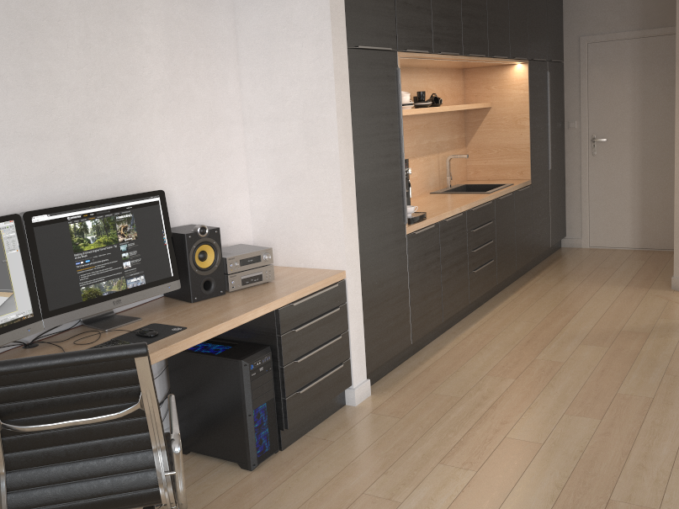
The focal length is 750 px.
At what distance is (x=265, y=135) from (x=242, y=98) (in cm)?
25

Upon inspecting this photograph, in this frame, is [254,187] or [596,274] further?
[596,274]

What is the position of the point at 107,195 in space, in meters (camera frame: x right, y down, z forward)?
(-1.03, -0.26, 3.27)

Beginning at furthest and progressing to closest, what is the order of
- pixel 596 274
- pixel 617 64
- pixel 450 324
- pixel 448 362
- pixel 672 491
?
pixel 617 64, pixel 596 274, pixel 450 324, pixel 448 362, pixel 672 491

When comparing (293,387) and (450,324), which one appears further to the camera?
(450,324)

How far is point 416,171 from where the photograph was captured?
6.05 metres

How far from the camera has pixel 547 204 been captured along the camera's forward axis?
7239 mm

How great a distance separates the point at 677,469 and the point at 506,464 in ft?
2.29

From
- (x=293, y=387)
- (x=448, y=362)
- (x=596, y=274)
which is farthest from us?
(x=596, y=274)

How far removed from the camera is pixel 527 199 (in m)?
6.67

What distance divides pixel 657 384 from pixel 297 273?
204cm

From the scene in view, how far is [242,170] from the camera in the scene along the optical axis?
4.10m

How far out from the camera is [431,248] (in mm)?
4894

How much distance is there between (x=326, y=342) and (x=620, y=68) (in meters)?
5.03

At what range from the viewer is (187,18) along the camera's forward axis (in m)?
3.66

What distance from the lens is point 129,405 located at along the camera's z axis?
2145mm

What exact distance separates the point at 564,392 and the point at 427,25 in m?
2.36

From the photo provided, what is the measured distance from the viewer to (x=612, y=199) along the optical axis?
7.61 metres

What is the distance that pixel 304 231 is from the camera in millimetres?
4025

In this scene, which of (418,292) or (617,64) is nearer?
(418,292)

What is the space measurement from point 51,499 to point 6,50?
5.54 ft

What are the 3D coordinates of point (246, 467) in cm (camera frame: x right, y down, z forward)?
(-42, 97, 340)

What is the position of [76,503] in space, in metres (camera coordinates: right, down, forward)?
(-0.77, 0.73, 2.18)
